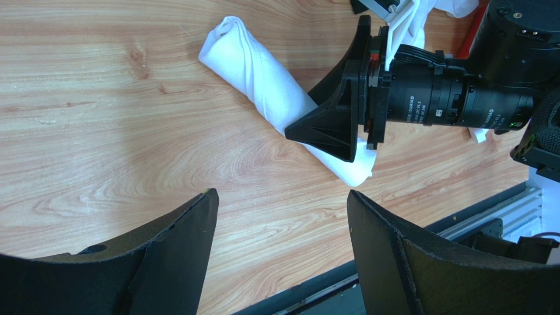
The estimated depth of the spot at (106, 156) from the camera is 25.6 cm.
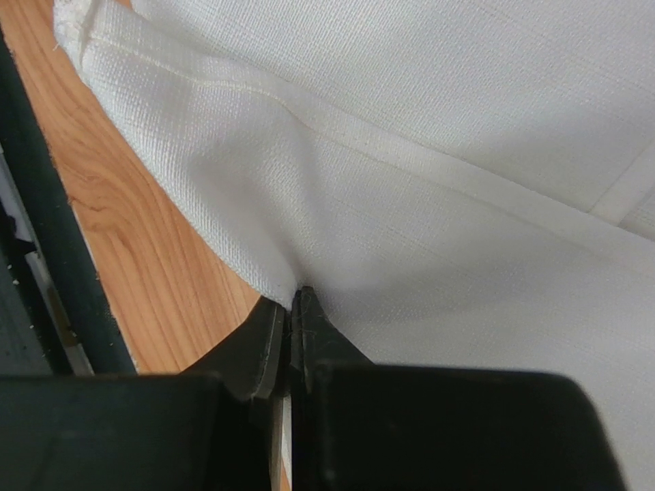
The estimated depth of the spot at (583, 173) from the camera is 13.5 cm.
